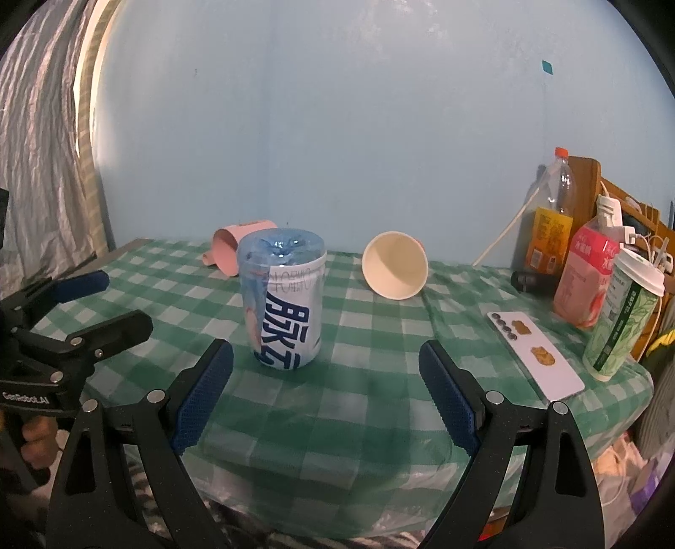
From where this photo was taken, how far away is the point at [379, 343] (centimeters)? Tell me briefly.
Somewhere near 25.4 cm.
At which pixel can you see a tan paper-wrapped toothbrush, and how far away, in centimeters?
I can't spot any tan paper-wrapped toothbrush.
What's the distance from my viewpoint to the orange bottle at [549, 228] (centimeters)? Tell me briefly.
Estimated at 34.4 cm.
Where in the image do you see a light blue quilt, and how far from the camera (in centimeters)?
There isn't a light blue quilt in this view.
